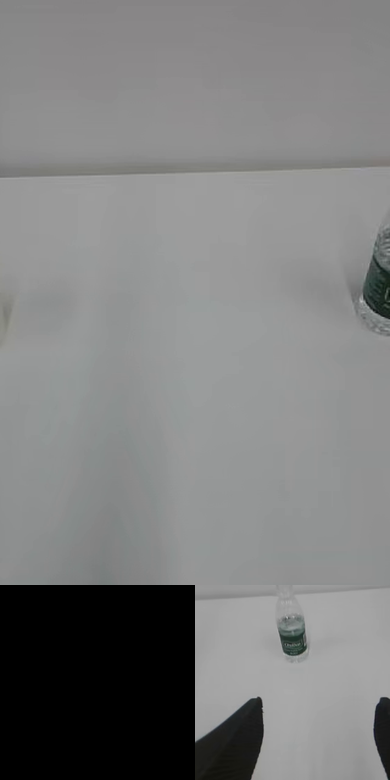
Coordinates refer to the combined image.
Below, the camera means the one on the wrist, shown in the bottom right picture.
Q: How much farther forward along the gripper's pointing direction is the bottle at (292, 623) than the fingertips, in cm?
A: 34.2 centimetres or so.
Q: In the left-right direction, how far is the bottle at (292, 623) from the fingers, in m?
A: Estimate: 0.042 metres to the left.
